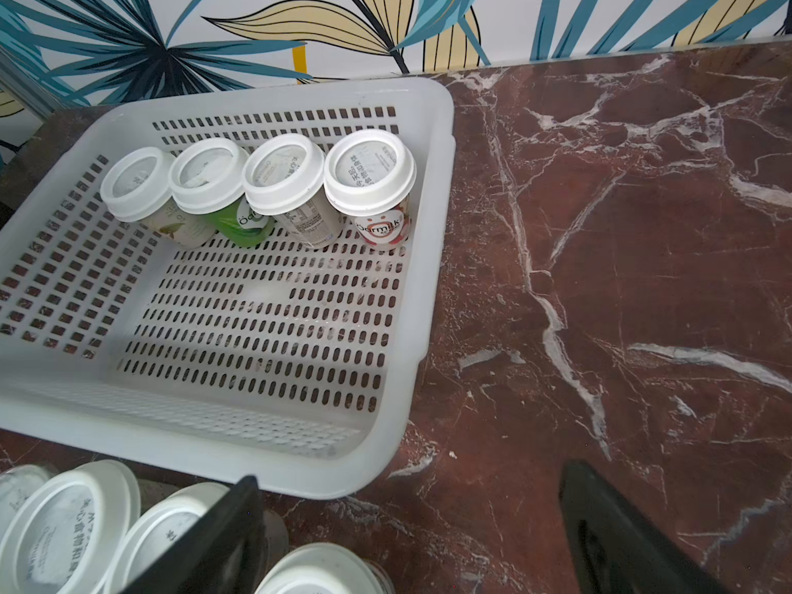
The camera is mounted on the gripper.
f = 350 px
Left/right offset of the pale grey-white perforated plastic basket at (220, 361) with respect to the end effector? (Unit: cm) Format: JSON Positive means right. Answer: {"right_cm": -17.1}
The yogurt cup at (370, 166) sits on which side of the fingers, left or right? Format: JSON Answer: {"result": "left"}
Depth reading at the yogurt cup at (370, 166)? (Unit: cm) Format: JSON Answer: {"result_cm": 27.7}
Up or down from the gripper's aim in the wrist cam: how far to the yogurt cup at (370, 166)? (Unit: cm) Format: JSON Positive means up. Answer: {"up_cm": 4.0}
